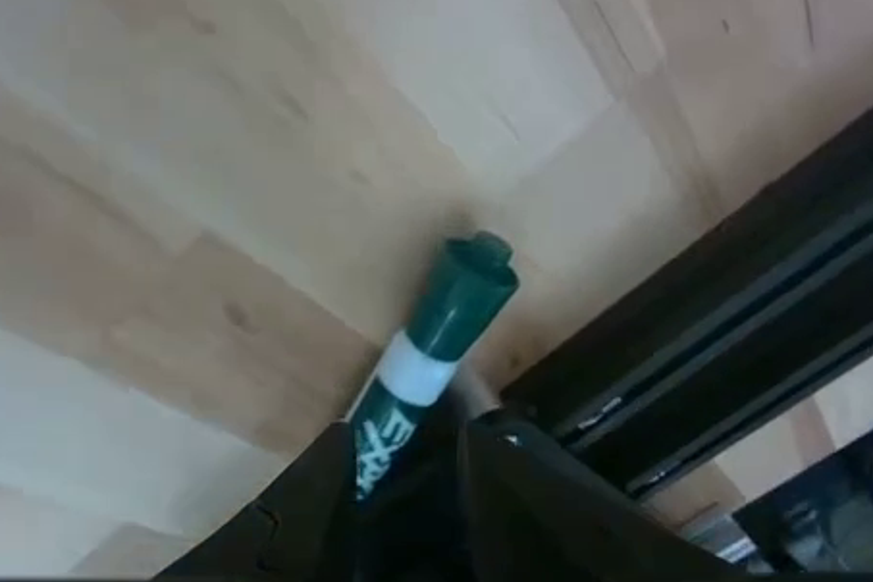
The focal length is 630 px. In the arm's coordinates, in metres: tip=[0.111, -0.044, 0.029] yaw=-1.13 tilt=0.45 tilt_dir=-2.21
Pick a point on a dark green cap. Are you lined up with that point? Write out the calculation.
Dark green cap: pixel (471, 286)
Going straight down, the gripper lands at: (350, 281)
Offset right in the image ≈ 0.023 m
Offset up in the image ≈ 0.006 m
Image right, in the arm's axes = (cos(yaw), sin(yaw)) = (cos(-1.13), sin(-1.13)) = (0.427, -0.904)
Image up, in the arm's axes = (-sin(yaw), cos(yaw)) = (0.904, 0.427)
Move = offset right × image right + offset up × image up = 0.023 × (0.427, -0.904) + 0.006 × (0.904, 0.427) = (0.015, -0.018) m
Goal = tip + move = (0.111, -0.044) + (0.015, -0.018) = (0.126, -0.062) m
Length of the move = √(0.015² + (-0.018)²) = 0.023 m
Lined up (within 0.02 m)? 0.023 ≥ 0.02, so no
